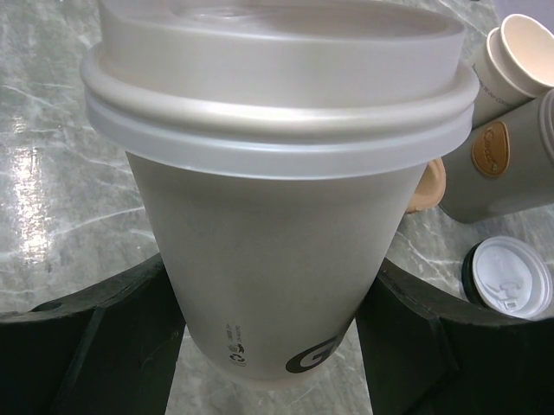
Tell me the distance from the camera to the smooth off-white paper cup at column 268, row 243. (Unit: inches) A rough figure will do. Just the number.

3

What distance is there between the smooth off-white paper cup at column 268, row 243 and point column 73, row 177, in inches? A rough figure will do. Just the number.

11

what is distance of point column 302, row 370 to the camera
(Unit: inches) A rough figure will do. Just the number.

5

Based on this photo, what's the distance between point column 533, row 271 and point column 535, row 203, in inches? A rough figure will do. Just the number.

4

